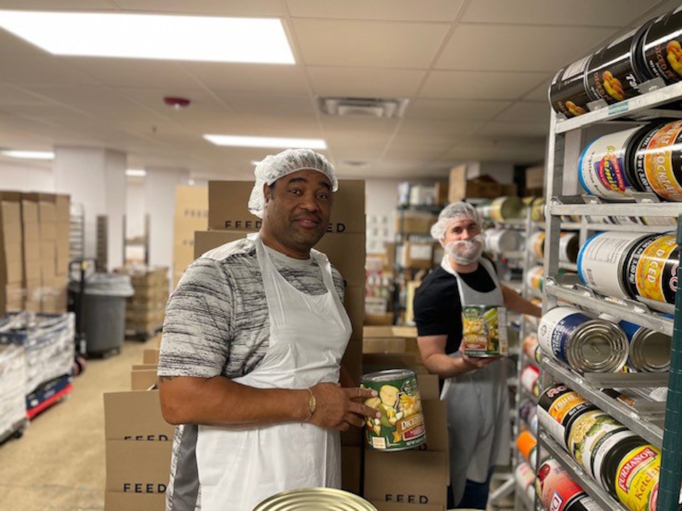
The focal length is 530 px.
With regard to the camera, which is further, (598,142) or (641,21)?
(641,21)

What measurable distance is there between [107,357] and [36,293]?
52.6 inches

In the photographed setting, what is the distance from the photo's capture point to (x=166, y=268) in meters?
7.77

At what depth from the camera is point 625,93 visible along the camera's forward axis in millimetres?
1248

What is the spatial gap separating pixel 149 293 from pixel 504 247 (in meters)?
4.98

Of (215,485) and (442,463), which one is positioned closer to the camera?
(215,485)

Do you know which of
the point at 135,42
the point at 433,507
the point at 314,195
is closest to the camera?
the point at 314,195

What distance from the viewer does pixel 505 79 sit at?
3.13 metres

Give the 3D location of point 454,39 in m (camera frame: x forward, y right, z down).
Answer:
(2.48, 0.53, -1.01)

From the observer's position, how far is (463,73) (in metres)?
3.04

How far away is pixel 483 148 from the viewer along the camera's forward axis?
579 cm

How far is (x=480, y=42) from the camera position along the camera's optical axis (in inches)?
99.2

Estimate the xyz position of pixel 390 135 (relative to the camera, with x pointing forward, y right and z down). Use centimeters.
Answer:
(537, 50, -122)

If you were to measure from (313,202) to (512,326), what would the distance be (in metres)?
2.93

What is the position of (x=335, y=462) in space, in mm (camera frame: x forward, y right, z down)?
(1437, -16, 561)

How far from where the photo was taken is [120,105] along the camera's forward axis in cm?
438

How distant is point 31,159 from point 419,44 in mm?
9504

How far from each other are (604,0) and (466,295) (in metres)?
1.25

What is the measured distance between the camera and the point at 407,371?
1.29 m

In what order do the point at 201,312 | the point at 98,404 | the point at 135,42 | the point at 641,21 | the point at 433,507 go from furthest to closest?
the point at 98,404 > the point at 135,42 > the point at 641,21 > the point at 433,507 > the point at 201,312

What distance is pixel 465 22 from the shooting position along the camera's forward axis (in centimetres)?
227

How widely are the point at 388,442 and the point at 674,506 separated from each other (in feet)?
1.85

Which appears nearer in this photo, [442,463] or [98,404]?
[442,463]
